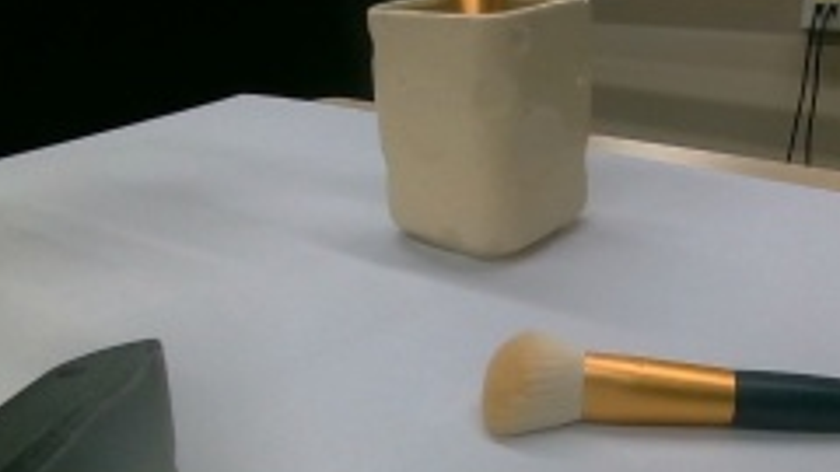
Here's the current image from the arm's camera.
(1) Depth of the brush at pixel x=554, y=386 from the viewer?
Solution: Around 23.3 cm.
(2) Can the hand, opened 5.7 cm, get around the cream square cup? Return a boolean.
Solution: False
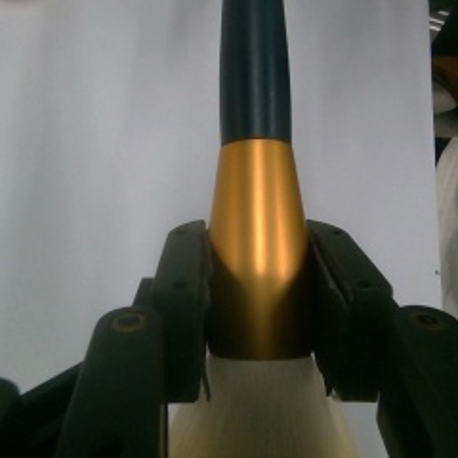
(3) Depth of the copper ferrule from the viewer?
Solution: Around 7.7 cm.
